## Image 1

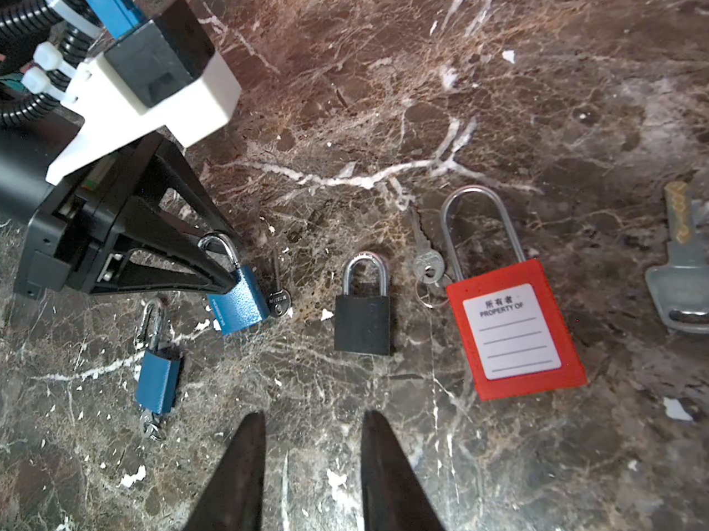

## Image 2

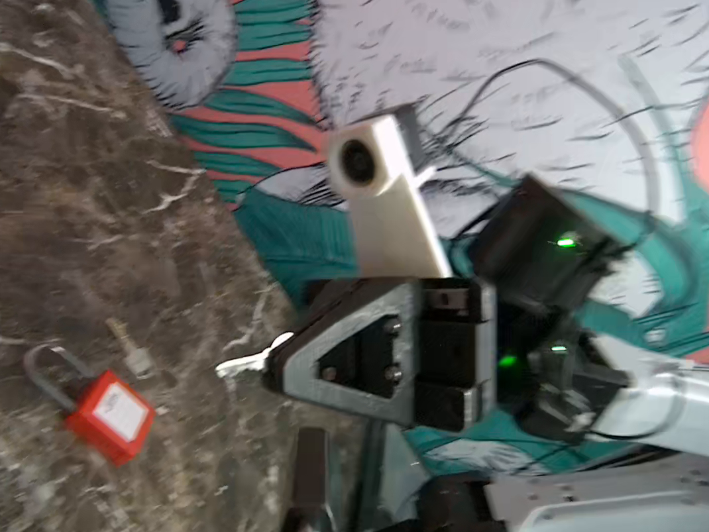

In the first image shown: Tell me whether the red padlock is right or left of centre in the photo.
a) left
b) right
b)

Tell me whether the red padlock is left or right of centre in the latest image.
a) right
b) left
b)

